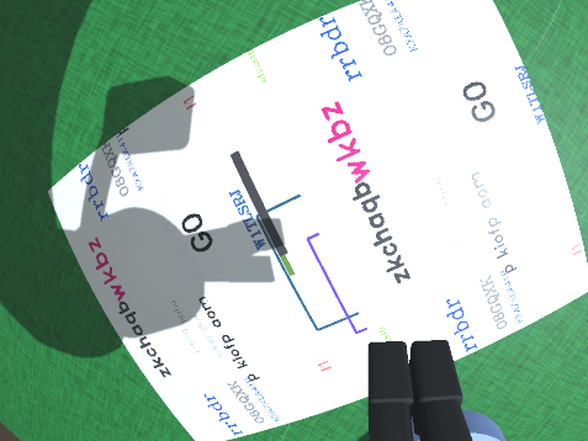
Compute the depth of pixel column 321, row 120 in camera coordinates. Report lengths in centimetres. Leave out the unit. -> 18.3
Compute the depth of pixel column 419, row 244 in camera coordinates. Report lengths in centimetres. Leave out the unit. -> 18.6
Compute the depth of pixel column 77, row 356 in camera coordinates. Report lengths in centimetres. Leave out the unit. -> 24.1
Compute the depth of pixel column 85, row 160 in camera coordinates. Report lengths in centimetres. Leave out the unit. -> 20.9
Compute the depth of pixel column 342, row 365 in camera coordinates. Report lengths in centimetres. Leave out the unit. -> 20.6
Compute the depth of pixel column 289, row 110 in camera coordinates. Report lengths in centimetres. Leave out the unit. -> 18.4
